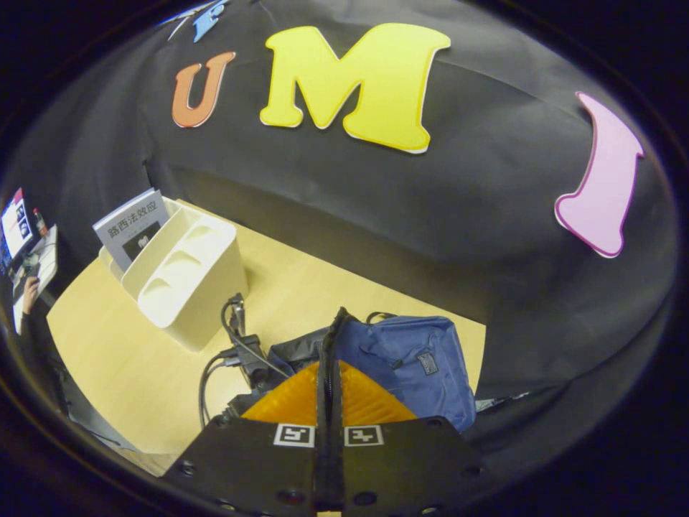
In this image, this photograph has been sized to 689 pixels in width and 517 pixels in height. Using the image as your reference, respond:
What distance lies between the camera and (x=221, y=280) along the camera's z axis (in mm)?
376

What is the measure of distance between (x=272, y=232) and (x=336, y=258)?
20.4 cm

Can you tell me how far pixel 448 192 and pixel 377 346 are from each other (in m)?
0.31

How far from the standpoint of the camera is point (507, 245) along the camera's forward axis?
0.33m

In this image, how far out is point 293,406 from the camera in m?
0.08

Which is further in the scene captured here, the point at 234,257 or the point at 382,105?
the point at 234,257

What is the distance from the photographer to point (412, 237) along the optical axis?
1.372ft

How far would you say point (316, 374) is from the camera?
0.11 m

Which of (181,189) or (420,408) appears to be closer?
(420,408)

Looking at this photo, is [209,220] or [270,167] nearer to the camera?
[209,220]

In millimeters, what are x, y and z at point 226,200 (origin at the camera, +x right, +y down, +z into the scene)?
(-345, -205, 623)

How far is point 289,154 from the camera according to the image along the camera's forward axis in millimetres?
437

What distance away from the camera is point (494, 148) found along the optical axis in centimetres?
25.5

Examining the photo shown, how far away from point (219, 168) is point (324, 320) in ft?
1.77

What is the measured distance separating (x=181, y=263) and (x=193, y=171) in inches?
18.03

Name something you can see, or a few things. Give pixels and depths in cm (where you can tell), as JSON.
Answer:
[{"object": "schoolbag", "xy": [410, 359], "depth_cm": 36.9}, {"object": "wooden table", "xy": [115, 359]}, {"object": "cream bookshelf", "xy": [187, 280]}]

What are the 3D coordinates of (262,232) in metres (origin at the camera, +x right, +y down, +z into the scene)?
(-0.235, -0.091, 0.652)

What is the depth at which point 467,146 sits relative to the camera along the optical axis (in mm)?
277
